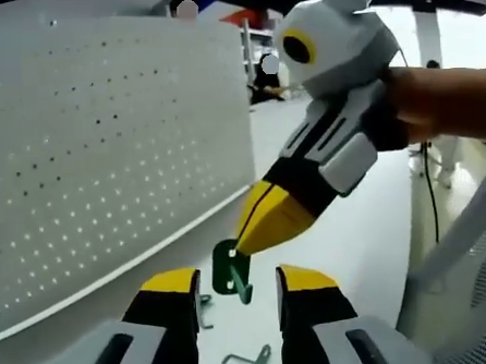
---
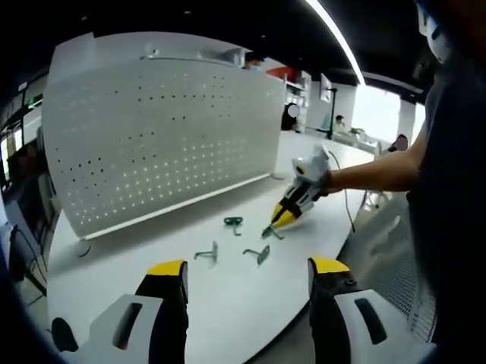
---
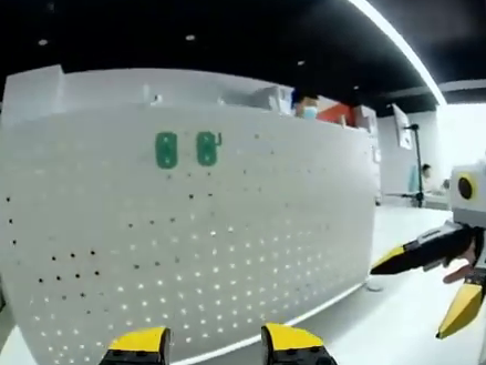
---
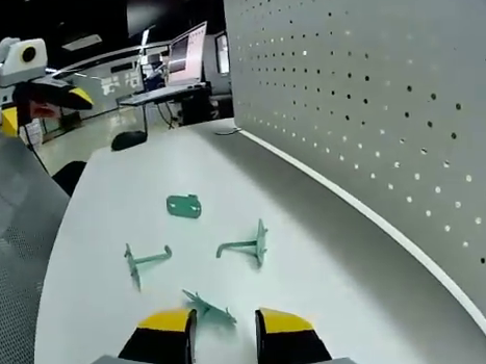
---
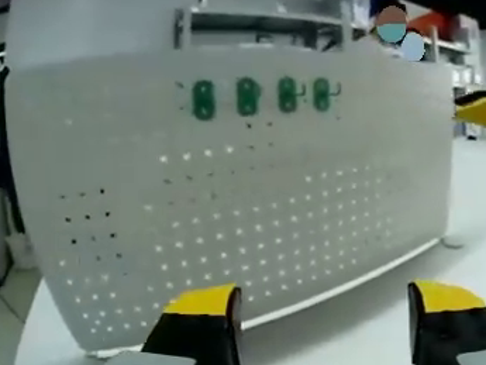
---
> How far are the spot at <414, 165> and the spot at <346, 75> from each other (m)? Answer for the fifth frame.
0.215
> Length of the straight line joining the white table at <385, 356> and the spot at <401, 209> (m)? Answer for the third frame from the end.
1.680
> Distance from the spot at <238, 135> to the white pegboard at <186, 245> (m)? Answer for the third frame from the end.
0.164
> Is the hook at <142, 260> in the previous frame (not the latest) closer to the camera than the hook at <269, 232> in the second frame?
yes
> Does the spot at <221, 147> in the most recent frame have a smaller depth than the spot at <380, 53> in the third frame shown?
yes
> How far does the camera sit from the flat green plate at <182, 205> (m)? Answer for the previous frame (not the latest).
0.238
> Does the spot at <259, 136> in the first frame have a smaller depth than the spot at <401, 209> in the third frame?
yes
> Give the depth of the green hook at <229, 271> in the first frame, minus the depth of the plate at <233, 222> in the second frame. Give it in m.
-0.229
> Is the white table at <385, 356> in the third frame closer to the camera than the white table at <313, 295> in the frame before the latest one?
no
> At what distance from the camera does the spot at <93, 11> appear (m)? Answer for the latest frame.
2.213
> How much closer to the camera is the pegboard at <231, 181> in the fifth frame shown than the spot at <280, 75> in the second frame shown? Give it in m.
3.200
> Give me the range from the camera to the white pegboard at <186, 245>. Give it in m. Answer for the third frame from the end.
0.281
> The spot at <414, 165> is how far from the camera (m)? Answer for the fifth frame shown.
0.456
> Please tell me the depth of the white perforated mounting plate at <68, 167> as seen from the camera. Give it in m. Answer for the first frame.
0.231
